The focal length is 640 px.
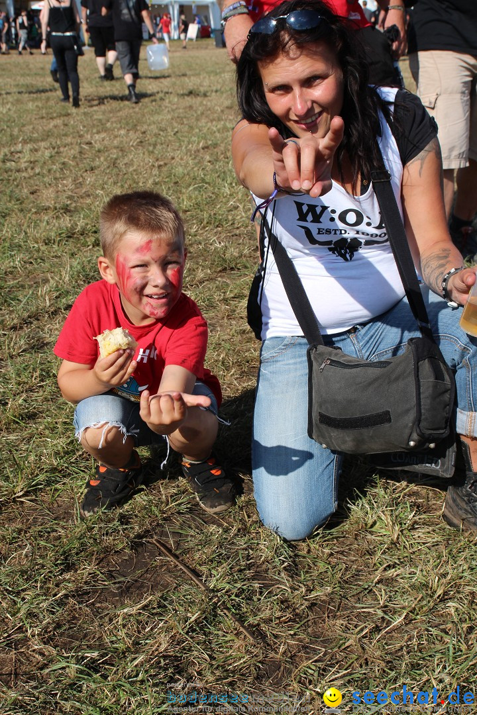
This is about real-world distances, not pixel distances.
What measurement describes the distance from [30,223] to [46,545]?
11.7 feet

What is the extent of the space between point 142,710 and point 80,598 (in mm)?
477

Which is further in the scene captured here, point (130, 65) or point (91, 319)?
point (130, 65)

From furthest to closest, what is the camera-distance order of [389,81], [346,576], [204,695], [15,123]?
[15,123] → [389,81] → [346,576] → [204,695]

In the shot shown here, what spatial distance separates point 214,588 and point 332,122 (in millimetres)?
1505

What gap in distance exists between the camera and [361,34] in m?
2.40

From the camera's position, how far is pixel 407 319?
2.55 m

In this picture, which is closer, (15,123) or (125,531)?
(125,531)

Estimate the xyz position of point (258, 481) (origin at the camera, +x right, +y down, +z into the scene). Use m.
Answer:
(0.08, 0.47, 2.43)

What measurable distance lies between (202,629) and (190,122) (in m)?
8.09

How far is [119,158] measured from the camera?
711cm

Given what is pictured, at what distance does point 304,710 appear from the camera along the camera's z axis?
1.77m

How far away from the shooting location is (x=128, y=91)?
1189 centimetres

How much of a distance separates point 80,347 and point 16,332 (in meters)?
1.58

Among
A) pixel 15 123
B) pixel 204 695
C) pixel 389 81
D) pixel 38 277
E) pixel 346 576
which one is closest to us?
pixel 204 695

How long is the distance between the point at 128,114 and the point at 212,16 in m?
36.5

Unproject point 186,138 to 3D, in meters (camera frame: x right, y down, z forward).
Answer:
(-0.63, -2.66, 7.75)

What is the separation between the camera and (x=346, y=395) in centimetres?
221

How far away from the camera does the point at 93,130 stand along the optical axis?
28.1ft

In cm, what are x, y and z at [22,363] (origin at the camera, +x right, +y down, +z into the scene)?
(-115, 3, 342)

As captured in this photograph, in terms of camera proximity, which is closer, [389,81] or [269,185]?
[269,185]

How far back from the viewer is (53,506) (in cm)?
253

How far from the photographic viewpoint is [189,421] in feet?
7.54
